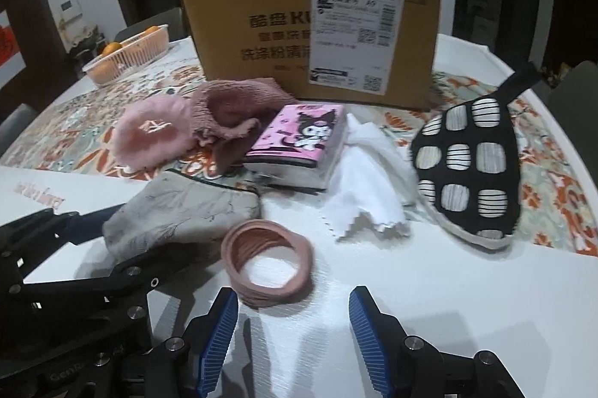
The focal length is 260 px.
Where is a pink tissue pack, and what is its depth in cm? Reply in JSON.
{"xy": [299, 149], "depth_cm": 15.6}
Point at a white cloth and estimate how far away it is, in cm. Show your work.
Pixel: (372, 182)
Endpoints: (333, 172), (416, 198)
Apparent size = sqrt((416 - 333)**2 + (198 - 172)**2) = 87 px
Actual size ~ 5.6 cm
Depth = focal length * actual size / apparent size = 260 * 5.6 / 87 = 16.7 cm
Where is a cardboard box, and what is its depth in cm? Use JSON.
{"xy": [232, 4], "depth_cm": 16.9}
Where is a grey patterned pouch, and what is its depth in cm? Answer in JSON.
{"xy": [177, 207], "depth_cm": 15.7}
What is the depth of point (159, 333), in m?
0.13
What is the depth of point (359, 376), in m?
0.11
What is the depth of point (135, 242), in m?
0.13
